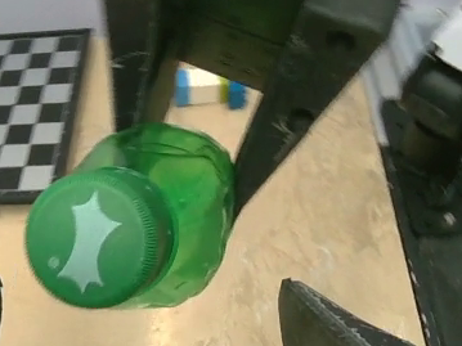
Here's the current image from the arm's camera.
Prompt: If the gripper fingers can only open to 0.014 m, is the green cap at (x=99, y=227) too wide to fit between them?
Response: yep

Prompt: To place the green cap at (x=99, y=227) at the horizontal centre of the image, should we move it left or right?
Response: right

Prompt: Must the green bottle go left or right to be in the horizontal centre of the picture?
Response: right

